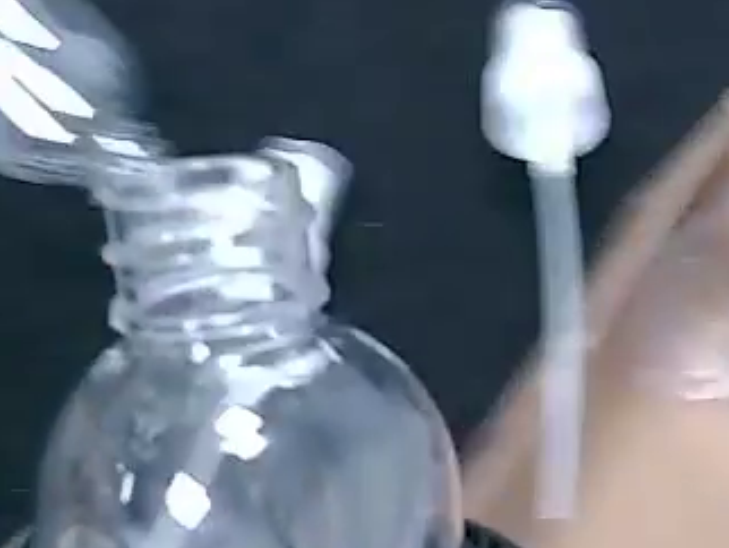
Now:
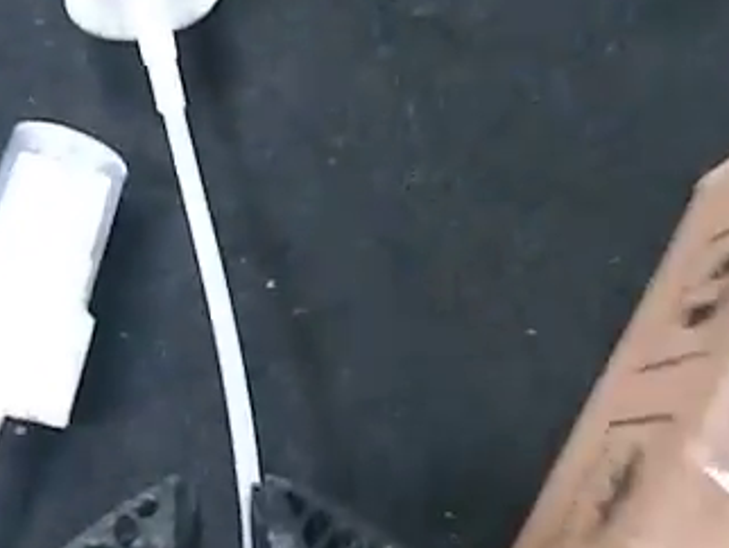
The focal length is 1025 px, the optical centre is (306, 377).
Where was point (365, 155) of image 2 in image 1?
[412, 108]
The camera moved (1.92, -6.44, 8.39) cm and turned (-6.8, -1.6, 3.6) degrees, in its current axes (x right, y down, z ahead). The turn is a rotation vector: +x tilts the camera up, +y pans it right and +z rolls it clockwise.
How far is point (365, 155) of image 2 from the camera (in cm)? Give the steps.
Same point in image 1: (412, 108)
Lens distortion: small
With the camera's turn undone = (412, 108) rotated by (6.8, 1.6, -3.6) degrees = (424, -35)
Parallax in y = -35 − 155 = -190 px
Pixels from centre = -35 − 377 = -412 px
Depth = (focal length × move down − pixels from centre × move ahead) / parallax = (1025 × (-6.44) − (-412) × 8.39) / (-190) = (-6601 − (-3456.68)) / (-190) = -3144.32 / (-190) = 16.5 cm
